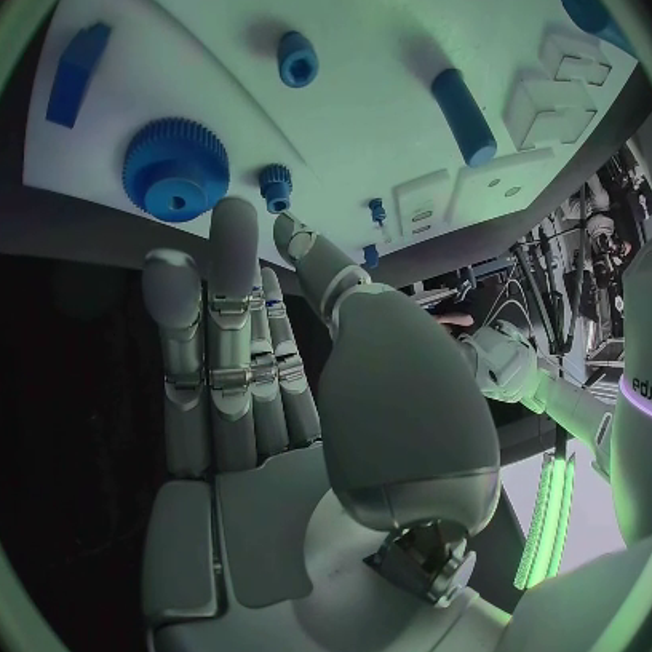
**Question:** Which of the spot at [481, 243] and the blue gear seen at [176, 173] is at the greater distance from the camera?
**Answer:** the spot at [481, 243]

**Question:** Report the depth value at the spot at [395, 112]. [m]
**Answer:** ~0.092 m

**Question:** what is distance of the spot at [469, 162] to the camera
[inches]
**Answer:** ~2.7 in

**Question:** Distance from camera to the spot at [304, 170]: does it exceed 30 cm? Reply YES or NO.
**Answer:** NO

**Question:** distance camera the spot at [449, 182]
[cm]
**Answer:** ~16.2 cm

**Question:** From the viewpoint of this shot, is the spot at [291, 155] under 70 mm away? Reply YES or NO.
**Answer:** NO

